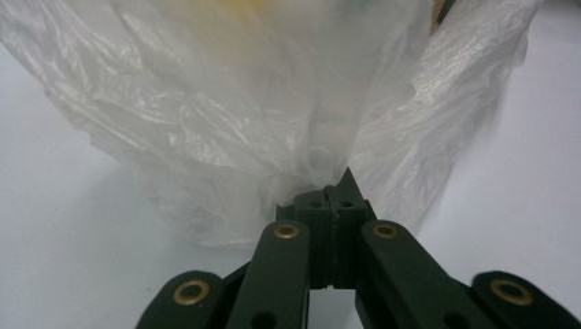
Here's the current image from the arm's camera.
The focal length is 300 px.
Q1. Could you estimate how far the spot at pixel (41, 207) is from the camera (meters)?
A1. 0.129 meters

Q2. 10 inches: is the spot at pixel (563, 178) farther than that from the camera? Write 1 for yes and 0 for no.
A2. 0

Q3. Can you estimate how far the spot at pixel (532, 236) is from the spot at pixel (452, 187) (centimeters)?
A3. 4.2 centimeters

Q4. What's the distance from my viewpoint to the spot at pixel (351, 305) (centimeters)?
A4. 10.5 centimeters

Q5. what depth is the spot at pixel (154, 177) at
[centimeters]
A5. 12.9 centimeters

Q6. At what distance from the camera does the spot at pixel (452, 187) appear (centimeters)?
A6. 15.3 centimeters

